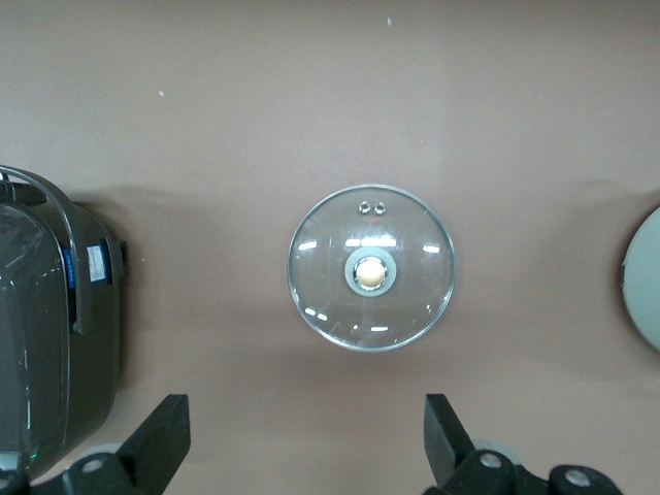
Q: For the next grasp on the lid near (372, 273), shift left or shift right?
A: right
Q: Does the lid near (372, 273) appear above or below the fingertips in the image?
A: above
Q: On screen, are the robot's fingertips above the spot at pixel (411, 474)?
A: yes
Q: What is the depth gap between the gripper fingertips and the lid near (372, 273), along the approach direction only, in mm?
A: 353 mm
